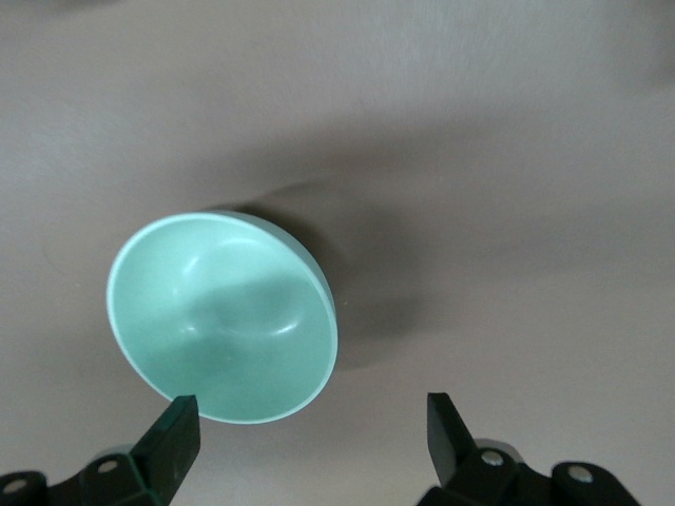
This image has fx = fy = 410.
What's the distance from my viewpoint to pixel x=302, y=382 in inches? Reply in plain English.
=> The camera sees pixel x=302, y=382 at a depth of 10.0 inches.
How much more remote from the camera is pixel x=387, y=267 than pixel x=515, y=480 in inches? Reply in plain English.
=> From the camera, pixel x=387, y=267 is more distant than pixel x=515, y=480 by 6.3 inches.
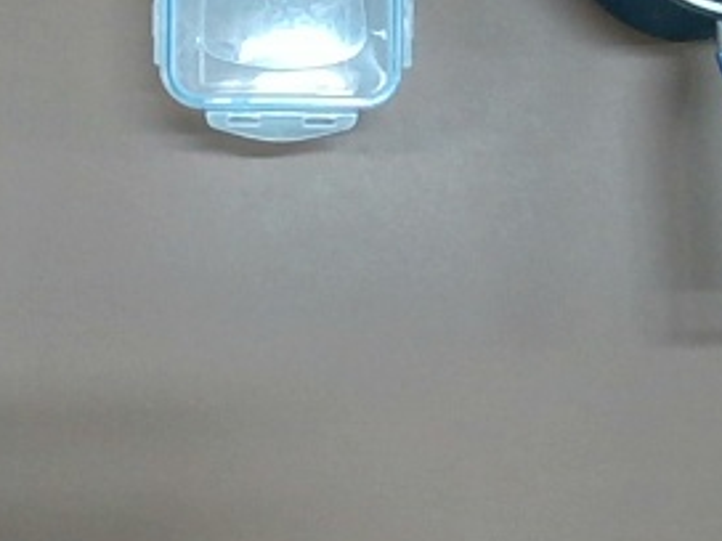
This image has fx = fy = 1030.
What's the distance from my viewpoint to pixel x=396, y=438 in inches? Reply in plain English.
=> The camera sees pixel x=396, y=438 at a depth of 25.2 inches.
